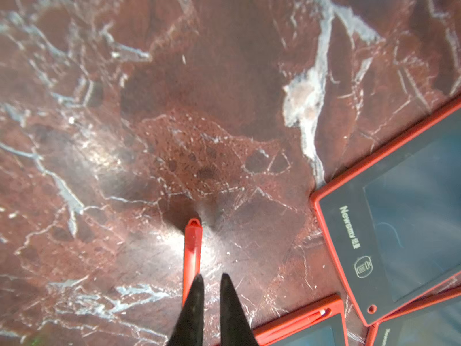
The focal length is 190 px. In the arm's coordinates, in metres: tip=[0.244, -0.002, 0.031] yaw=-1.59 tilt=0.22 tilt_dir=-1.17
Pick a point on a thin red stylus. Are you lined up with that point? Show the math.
Thin red stylus: at (193, 229)
Spot straight below the gripper: (204, 252)
Gap right in the image ≈ -0.006 m
Gap up in the image ≈ 0.021 m
Image right, in the arm's axes = (cos(yaw), sin(yaw)) = (cos(-1.59), sin(-1.59)) = (-0.019, -1.000)
Image up, in the arm's axes = (-sin(yaw), cos(yaw)) = (1.000, -0.019)
Move = gap right × image right + gap up × image up = -0.006 × (-0.019, -1.000) + 0.021 × (1.000, -0.019) = (0.021, 0.006) m
Target = tip + move = (0.244, -0.002) + (0.021, 0.006) = (0.265, 0.004) m
Length of the move = √(0.021² + 0.006²) = 0.022 m
Lined up (within 0.02 m)? 0.022 ≥ 0.02, so no
